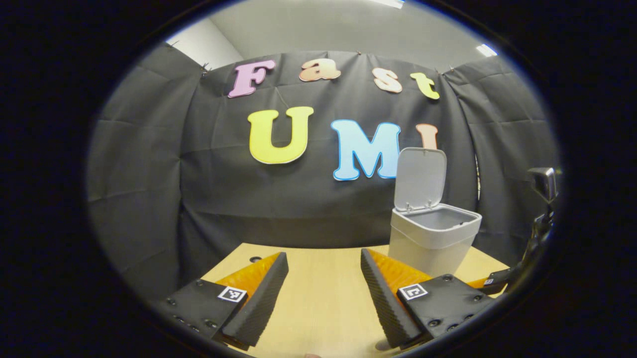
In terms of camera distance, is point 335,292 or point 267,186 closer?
point 335,292

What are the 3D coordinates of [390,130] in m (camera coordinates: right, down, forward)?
(0.377, -0.314, 0.728)

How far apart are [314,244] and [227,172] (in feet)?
2.06

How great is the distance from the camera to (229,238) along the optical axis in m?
0.77

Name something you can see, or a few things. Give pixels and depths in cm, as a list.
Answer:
- bin (433, 241): 25.1 cm

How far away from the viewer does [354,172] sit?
740mm

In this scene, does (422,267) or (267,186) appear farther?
(267,186)

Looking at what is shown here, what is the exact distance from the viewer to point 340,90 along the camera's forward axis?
0.74 metres

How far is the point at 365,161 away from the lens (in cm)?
73.6

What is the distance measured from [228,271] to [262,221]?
349 millimetres

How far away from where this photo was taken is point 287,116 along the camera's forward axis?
0.74 metres

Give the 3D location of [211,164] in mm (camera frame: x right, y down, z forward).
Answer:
(-593, -118, 740)

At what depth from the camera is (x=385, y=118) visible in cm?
74.5

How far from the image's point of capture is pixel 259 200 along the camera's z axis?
76.0 cm

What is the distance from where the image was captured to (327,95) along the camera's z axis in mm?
736

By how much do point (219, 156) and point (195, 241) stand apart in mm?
679

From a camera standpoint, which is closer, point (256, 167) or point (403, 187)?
point (403, 187)

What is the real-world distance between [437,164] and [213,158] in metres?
1.04
